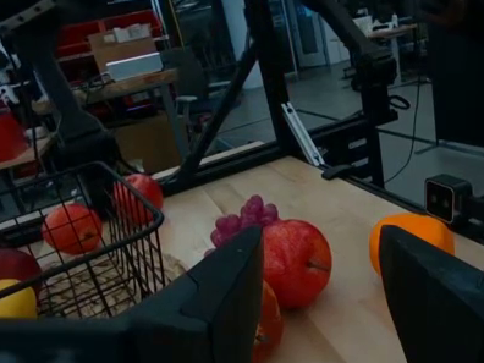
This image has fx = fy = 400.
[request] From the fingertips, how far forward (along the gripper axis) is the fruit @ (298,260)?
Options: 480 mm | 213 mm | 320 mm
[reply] 213 mm
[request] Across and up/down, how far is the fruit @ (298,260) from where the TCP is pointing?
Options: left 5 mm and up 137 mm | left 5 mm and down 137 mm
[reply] left 5 mm and down 137 mm
